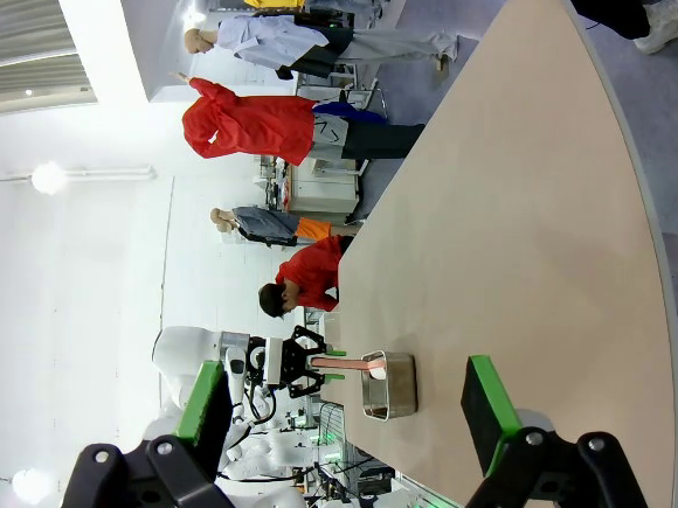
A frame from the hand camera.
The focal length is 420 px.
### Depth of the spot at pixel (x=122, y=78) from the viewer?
360 cm

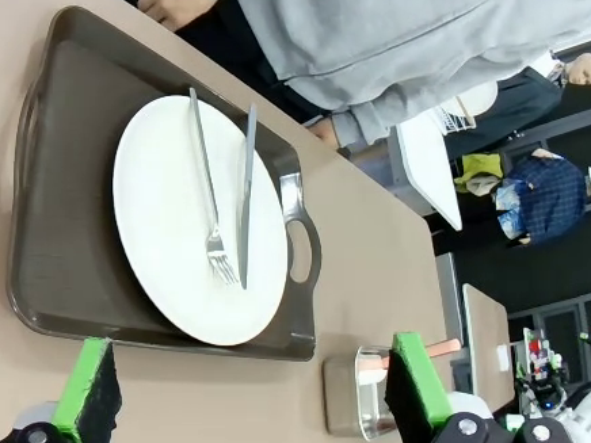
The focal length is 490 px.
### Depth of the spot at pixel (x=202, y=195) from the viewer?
49 cm

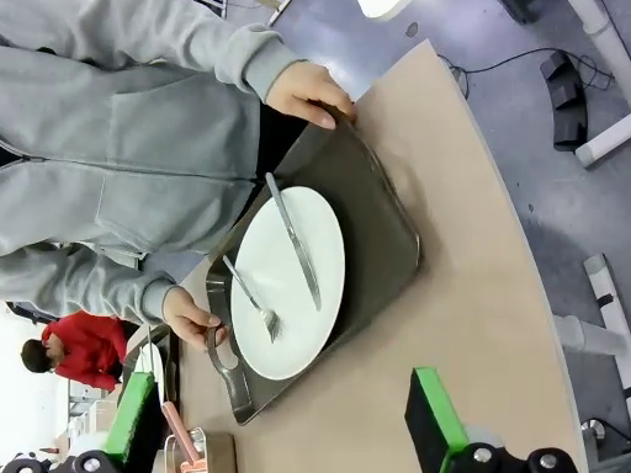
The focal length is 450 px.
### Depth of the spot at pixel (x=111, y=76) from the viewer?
57 cm

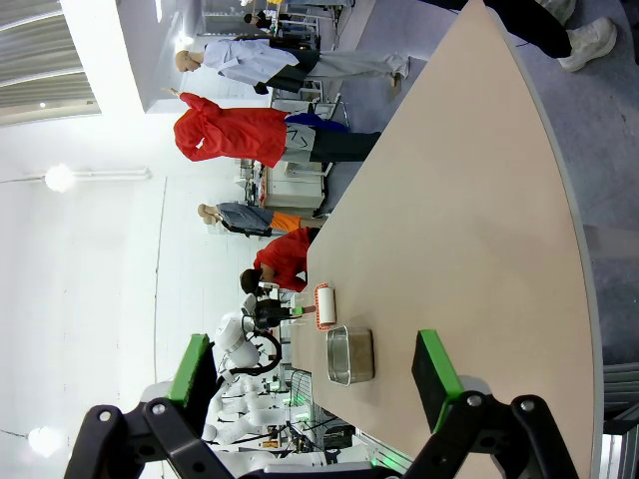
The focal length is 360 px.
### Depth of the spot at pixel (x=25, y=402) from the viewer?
330 cm

